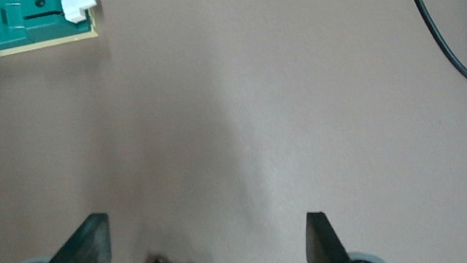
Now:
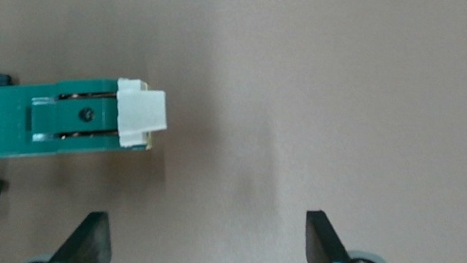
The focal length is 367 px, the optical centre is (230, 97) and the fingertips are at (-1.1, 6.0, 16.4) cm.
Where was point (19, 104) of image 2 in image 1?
out of view
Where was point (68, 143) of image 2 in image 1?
[31, 23]
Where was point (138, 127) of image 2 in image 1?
[76, 5]
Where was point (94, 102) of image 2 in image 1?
out of view
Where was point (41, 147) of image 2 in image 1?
[14, 34]
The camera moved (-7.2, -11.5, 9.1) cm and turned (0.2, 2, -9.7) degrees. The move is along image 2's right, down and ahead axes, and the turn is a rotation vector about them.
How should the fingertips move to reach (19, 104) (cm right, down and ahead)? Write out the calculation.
Match in image 1: out of view, so can't triangulate
Depth ≈ 21.9 cm
Right of the camera = (x − centre x) × depth / focal length = (19 − 230) × 21.9 / 367 = -12.6 cm
Down from the camera = (y − centre y) × depth / focal length = (104 − 97) × 21.9 / 367 = 0.4 cm
Offset = (right, down, depth) − fingertips = (-12.6, 0.4, 21.9) − (-1.1, 6.0, 16.4) = (-11.5, -5.6, 5.5) cm
Would the fingertips close on that exact spot? no
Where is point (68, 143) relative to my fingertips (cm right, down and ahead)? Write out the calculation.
Match in image 1: (31, 23)
Lens distortion: small
With the camera's turn undone = (31, 23) rotated by (-0.2, -2, 9.7) degrees = (30, -11)
Parallax in y = -11 − 143 = -154 px
Pixels from centre = -11 − 97 = -108 px
Depth = (focal length × move down − pixels from centre × move ahead) / parallax = (367 × (-11.5) − (-108) × 9.1) / (-154) = (-4220.5 − (-982.8)) / (-154) = -3237.7 / (-154) = 21.0 cm
Right of the camera = (x − centre x) × depth / focal length = (68 − 230) × 21.0 / 367 = -9.3 cm
Down from the camera = (y − centre y) × depth / focal length = (143 − 97) × 21.0 / 367 = 2.6 cm
Offset = (right, down, depth) − fingertips = (-9.3, 2.6, 21.0) − (-1.1, 6.0, 16.4) = (-8.2, -3.4, 4.6) cm
Would the fingertips close on that exact spot? no
